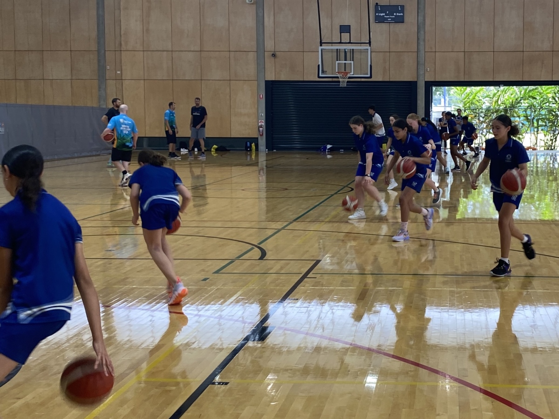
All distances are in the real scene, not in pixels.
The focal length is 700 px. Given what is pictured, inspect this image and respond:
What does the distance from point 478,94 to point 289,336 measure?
2772cm

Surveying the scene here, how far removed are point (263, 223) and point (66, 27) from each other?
2109 cm

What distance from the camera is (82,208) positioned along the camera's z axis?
12555mm

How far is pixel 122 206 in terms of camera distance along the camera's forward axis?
41.6 ft

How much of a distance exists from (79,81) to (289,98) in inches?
342

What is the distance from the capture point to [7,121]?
21.9 metres

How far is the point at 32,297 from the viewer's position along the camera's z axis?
114 inches

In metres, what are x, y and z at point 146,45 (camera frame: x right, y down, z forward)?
(-5.62, -6.97, 29.73)

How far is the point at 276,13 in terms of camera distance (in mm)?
29281

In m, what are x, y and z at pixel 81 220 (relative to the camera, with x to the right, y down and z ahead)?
(-3.14, 0.18, 11.09)

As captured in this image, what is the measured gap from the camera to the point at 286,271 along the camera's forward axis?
7531 mm

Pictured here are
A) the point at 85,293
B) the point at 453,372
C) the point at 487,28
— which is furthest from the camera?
the point at 487,28

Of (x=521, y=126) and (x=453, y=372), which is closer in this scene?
(x=453, y=372)

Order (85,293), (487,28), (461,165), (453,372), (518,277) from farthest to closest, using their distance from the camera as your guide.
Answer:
(487,28) → (461,165) → (518,277) → (453,372) → (85,293)

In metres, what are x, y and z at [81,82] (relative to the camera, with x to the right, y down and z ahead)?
(-8.09, -5.19, 28.66)

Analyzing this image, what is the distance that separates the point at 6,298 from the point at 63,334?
2580 millimetres

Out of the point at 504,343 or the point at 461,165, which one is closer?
the point at 504,343

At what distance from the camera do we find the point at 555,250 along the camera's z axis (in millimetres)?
8477

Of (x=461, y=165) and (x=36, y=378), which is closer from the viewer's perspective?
(x=36, y=378)

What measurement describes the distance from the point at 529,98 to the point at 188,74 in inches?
583

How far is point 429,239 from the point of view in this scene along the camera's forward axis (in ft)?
30.4

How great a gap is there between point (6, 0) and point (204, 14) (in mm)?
7796

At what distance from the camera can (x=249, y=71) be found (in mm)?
29641
